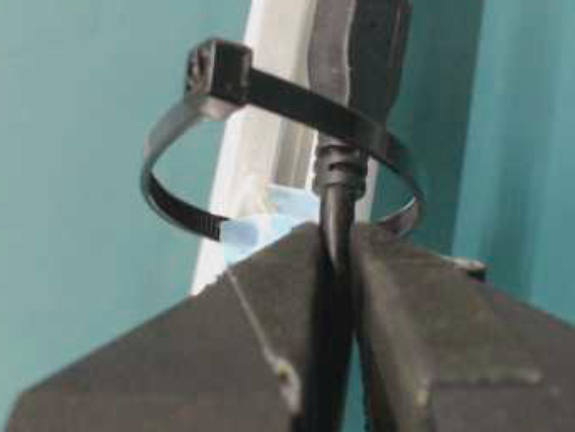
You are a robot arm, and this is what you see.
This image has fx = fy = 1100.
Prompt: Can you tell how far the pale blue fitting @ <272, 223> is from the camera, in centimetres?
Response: 18.8cm.

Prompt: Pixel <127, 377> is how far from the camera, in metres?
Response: 0.083m.

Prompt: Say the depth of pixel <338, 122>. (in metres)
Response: 0.149m.

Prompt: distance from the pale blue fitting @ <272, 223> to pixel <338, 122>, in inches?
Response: 1.7in.

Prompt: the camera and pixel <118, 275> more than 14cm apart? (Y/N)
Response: Y.

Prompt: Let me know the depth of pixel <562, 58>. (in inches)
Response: 9.5in.

